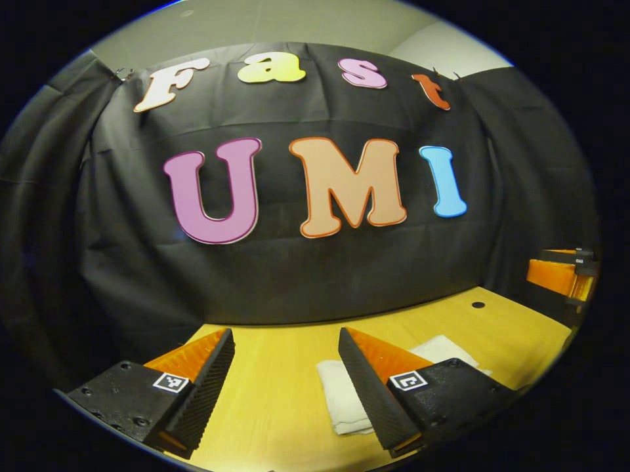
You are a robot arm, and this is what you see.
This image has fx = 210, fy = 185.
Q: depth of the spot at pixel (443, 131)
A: ~65.4 centimeters.
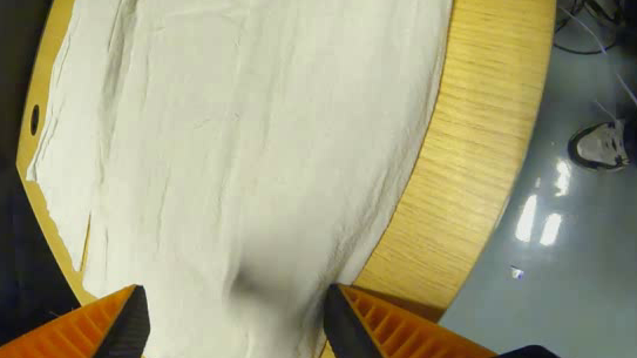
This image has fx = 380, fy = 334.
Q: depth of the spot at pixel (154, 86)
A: ~22.4 centimeters.
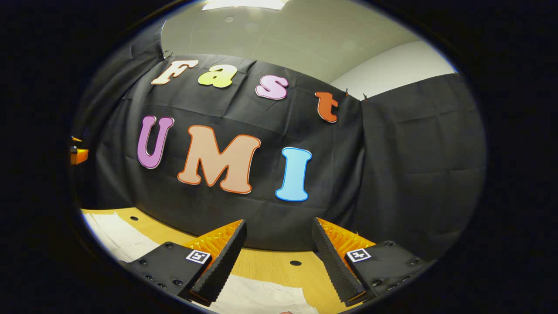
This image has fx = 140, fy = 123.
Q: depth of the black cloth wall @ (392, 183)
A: ~68.8 centimeters.
